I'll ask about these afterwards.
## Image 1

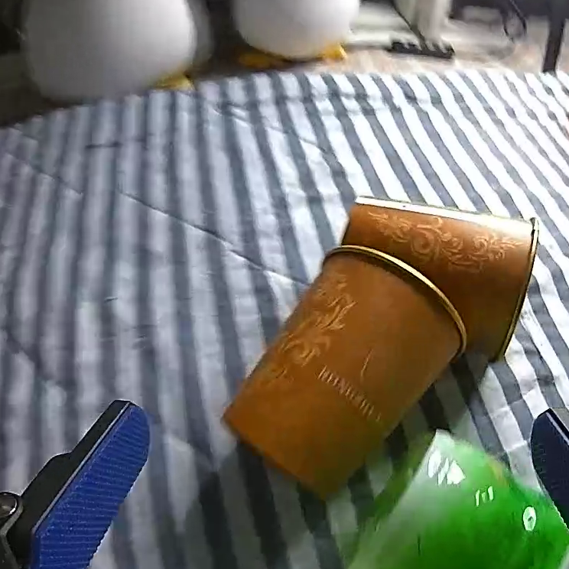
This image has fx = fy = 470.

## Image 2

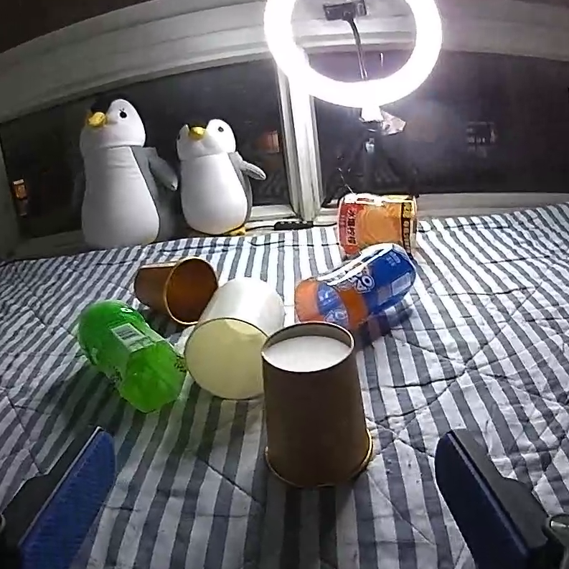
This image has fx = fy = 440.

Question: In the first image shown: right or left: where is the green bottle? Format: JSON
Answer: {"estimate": "right"}

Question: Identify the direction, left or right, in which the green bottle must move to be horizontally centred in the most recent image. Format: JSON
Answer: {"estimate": "right"}

